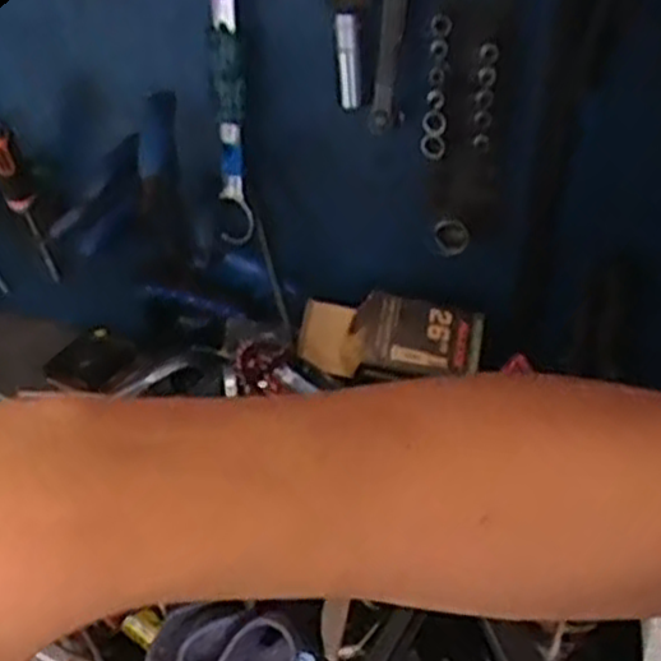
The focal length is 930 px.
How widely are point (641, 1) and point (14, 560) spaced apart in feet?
2.181

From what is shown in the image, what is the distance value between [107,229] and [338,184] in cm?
22.4

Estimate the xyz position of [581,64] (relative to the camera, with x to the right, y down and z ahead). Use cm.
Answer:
(20.2, -21.4, 75.4)

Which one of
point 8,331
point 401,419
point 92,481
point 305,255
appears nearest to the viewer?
point 92,481

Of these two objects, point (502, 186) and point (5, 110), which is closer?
point (502, 186)

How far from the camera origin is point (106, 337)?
3.636ft

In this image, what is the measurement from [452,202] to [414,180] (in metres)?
0.039

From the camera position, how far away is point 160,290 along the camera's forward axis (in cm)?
102.6

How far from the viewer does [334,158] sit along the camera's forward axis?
0.865 m

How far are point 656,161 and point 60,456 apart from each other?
67.1 centimetres

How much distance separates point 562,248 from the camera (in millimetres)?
834

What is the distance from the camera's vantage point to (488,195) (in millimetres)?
825

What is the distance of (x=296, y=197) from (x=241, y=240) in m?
0.096

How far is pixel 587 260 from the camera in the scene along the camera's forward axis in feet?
2.736

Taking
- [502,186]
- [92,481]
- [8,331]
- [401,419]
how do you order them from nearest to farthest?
[92,481] < [401,419] < [502,186] < [8,331]

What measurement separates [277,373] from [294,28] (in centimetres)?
30.5

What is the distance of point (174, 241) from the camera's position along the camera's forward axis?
97.3 centimetres

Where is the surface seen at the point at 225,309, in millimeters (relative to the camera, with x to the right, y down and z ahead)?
(-111, -22, 993)

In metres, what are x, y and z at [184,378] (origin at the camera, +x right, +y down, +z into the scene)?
(-0.139, 0.046, 0.895)

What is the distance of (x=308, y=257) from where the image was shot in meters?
0.923

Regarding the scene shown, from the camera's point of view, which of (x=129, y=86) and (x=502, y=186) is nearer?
(x=502, y=186)

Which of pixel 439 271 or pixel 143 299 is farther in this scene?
pixel 143 299

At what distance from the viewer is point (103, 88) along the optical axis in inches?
38.35
